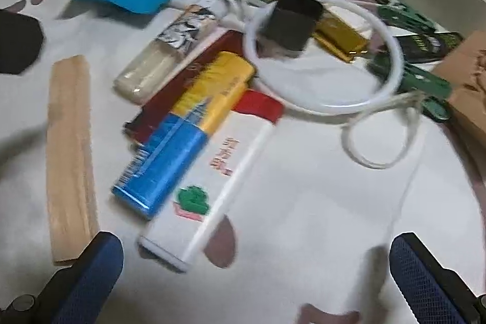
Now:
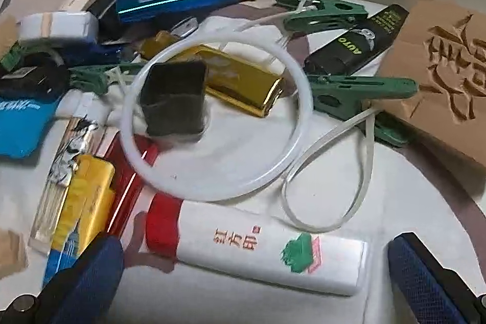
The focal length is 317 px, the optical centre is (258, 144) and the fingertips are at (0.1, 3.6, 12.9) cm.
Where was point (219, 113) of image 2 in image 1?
[313, 47]
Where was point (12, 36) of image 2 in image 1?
out of view
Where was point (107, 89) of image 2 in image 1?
out of view
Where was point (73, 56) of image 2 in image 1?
out of view
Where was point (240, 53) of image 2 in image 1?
[341, 16]
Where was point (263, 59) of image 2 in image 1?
[359, 26]
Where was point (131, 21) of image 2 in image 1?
out of view
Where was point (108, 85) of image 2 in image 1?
out of view
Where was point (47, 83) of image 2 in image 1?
out of view
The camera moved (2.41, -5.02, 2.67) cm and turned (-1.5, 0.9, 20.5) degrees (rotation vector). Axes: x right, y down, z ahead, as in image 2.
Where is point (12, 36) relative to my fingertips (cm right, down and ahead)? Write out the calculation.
Match in image 1: out of view, so can't triangulate
Depth ≈ 14.1 cm
Right of the camera ≈ -15.0 cm
Down from the camera ≈ -6.6 cm
From the fingertips = (right, down, depth) − fingertips = (-15.0, -6.6, 14.1) − (0.1, 3.6, 12.9) = (-15.1, -10.2, 1.2) cm
Is that point where the fingertips would close? no
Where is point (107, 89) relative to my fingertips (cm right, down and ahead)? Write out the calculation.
Match in image 1: out of view, so can't triangulate
Depth ≈ 13.4 cm
Right of the camera ≈ -7.0 cm
Down from the camera ≈ -2.6 cm
From the fingertips = (right, down, depth) − fingertips = (-7.0, -2.6, 13.4) − (0.1, 3.6, 12.9) = (-7.1, -6.2, 0.5) cm
Is that point where the fingertips would close? no
